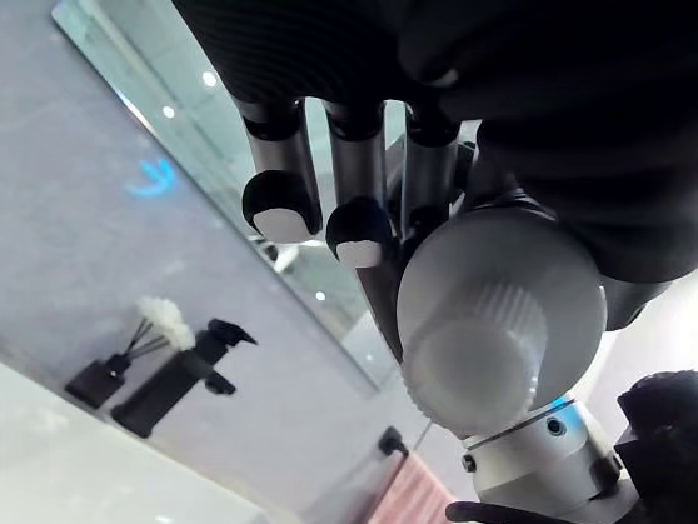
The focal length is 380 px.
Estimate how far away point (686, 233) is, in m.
0.07
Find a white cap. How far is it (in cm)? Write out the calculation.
Pixel: (473, 357)
Opposite edges: (457, 431), (489, 282)
Span in the image = √((489 - 457)² + (431 - 282)²) = 152 px
True span ≈ 3.5 cm
Depth = focal length · true span / span in the image = 380 · 3.5 / 152 = 8.8 cm
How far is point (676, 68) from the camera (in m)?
0.04
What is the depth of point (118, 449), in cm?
40.6
